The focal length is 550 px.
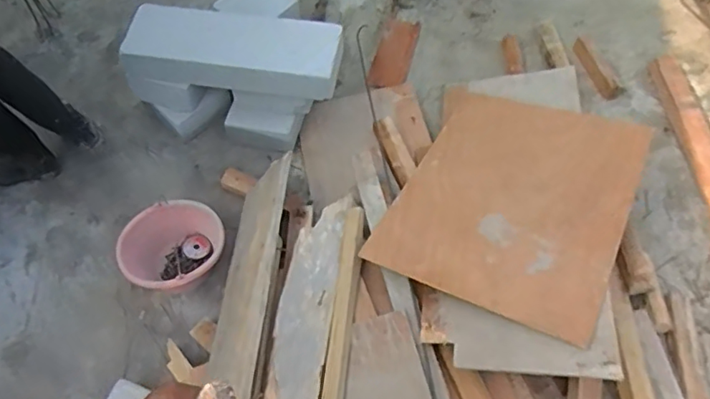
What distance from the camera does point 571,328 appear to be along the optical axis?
1.14m

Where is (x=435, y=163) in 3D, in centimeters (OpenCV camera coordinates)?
(21.3, -9.9, 150.7)

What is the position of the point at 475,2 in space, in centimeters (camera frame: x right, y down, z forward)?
(44.9, -74.5, 209.2)

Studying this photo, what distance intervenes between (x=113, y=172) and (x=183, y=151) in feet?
0.75

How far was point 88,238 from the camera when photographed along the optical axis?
154.1cm

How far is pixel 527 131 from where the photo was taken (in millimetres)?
1571

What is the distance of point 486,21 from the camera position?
2.03 m

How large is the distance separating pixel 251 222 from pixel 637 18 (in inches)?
66.21

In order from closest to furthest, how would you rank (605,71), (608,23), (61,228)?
(61,228) → (605,71) → (608,23)

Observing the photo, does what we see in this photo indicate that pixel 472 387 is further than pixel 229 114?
No

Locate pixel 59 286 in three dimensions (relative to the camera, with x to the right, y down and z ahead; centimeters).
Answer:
(-82.3, 23.9, 150.3)

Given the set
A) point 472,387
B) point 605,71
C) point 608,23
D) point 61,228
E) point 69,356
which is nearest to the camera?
point 472,387

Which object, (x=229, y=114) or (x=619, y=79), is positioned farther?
(x=619, y=79)

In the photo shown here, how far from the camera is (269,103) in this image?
1625 millimetres

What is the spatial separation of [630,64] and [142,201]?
1692 mm

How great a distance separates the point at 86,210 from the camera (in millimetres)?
1579

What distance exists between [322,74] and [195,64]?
1.238 ft

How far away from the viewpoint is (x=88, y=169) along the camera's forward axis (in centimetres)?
166.2

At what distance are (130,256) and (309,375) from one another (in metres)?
0.60

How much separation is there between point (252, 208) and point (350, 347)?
0.44 metres

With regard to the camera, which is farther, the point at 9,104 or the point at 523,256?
the point at 9,104

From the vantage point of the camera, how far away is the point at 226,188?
1.61 metres

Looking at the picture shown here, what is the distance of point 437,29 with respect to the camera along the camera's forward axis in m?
2.03
